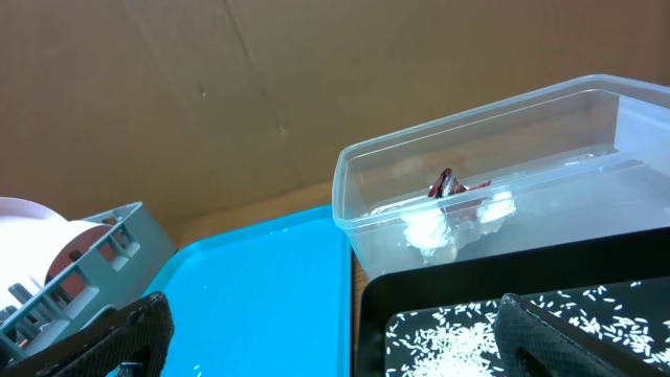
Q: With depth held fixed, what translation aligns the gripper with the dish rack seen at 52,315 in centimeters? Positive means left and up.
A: 32.3, -22.4
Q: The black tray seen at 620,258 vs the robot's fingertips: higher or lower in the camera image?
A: Higher
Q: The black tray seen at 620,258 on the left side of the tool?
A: No
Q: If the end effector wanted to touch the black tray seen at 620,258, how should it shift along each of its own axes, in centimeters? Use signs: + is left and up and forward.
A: -22.3, -8.8, 14.5
